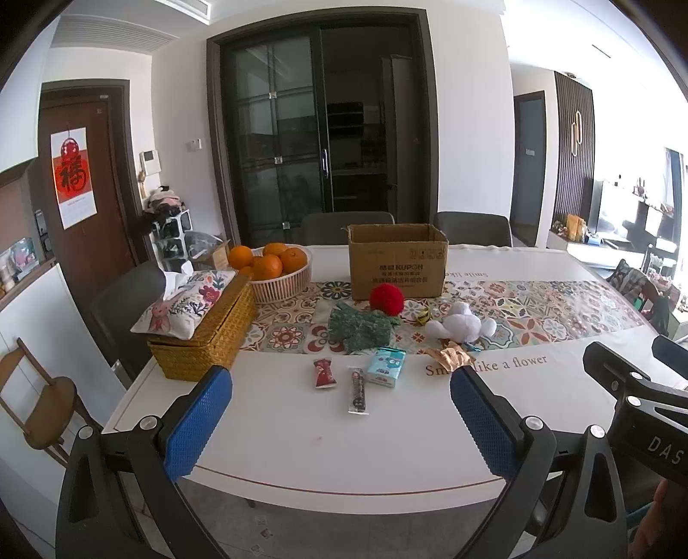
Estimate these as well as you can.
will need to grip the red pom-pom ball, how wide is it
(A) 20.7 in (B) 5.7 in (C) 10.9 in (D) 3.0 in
(D) 3.0 in
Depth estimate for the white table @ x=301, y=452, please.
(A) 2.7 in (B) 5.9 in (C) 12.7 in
(C) 12.7 in
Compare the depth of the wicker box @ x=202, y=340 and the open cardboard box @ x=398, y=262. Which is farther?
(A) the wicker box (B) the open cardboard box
(B) the open cardboard box
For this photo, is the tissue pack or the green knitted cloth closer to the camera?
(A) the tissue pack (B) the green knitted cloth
(A) the tissue pack
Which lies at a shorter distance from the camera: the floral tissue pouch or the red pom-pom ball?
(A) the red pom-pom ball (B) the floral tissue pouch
(B) the floral tissue pouch
